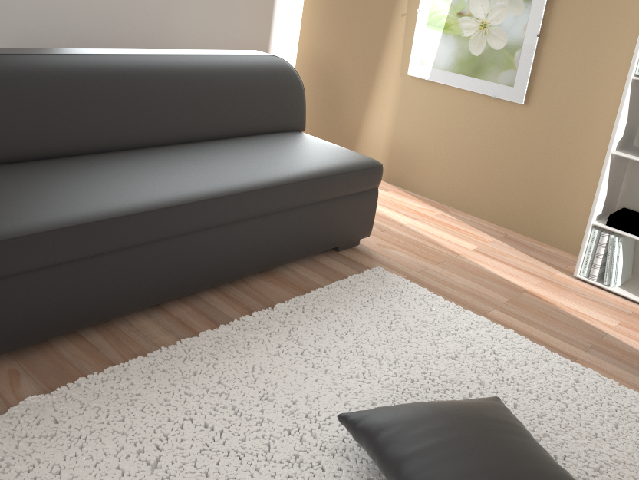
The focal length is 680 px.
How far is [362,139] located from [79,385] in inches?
116

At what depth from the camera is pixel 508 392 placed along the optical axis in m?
2.39

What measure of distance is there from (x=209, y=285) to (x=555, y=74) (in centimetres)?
225

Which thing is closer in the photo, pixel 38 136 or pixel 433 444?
pixel 433 444

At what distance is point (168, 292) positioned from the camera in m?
2.56

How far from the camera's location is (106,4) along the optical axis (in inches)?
144

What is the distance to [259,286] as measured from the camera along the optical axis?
9.58ft

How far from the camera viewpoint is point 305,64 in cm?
485

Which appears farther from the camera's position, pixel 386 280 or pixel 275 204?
pixel 386 280

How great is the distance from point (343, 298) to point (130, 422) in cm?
112

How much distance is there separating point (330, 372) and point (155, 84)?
4.89 feet

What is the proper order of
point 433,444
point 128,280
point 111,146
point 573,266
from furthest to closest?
point 573,266, point 111,146, point 128,280, point 433,444

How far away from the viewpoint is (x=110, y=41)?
3.75 metres

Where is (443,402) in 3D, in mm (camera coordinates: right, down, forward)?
(353, 461, 1993)

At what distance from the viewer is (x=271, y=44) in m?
4.67

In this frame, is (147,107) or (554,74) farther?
(554,74)

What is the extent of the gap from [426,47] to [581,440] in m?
2.65

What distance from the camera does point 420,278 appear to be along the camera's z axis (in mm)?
3231

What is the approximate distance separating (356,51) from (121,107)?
2.15 m

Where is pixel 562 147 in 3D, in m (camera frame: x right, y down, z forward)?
(1.35, -0.51, 3.71)

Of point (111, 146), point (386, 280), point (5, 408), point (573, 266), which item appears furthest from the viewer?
point (573, 266)

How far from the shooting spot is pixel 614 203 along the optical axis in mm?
3539

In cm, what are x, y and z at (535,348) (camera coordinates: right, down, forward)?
(84, 42, 270)
